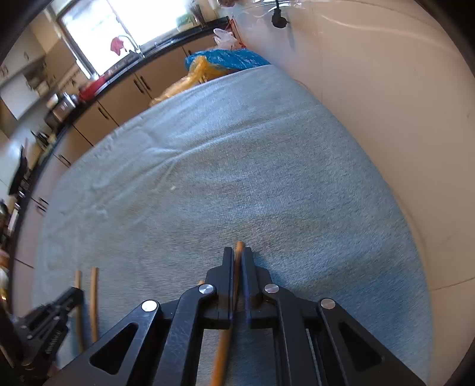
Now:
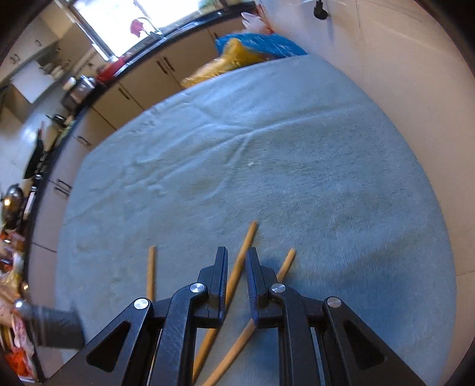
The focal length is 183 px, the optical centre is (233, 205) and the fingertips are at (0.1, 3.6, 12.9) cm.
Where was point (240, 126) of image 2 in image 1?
[172, 149]
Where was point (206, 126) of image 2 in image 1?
[147, 150]
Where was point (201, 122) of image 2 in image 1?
[145, 146]
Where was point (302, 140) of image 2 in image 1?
[226, 158]
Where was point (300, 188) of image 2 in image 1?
[214, 211]
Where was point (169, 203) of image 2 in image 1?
[109, 228]
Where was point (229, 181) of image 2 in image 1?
[152, 207]
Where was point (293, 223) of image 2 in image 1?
[203, 249]
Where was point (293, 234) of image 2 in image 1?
[202, 262]
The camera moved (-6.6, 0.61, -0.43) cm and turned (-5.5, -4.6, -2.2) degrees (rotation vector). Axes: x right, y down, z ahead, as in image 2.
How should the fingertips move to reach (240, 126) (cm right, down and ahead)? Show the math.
In image 1: (172, 149)
Lens distortion: too large to triangulate
Estimated depth ≈ 22.0 cm
Right of the camera ≈ 0.8 cm
Down from the camera ≈ -10.2 cm
Offset = (right, down, depth) - fingertips = (0.8, -10.2, 22.0) - (0.1, 3.6, 12.9) = (0.7, -13.8, 9.1) cm
Between the fingers? no
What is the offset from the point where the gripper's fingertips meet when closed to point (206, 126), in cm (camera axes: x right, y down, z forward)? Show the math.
In image 1: (147, 150)
Lens distortion: too large to triangulate
Estimated depth ≈ 24.4 cm
Right of the camera ≈ -3.9 cm
Down from the camera ≈ -11.4 cm
Offset = (right, down, depth) - fingertips = (-3.9, -11.4, 24.4) - (0.1, 3.6, 12.9) = (-4.0, -15.0, 11.5) cm
Between the fingers? no
